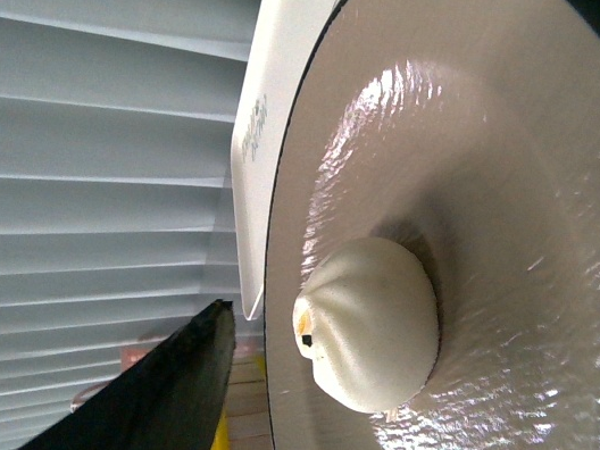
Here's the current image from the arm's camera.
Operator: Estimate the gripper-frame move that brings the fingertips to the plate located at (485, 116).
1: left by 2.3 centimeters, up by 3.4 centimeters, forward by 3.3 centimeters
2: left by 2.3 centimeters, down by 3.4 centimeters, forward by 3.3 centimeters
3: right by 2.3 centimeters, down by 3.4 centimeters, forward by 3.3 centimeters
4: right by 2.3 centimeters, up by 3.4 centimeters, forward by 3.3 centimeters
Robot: 4
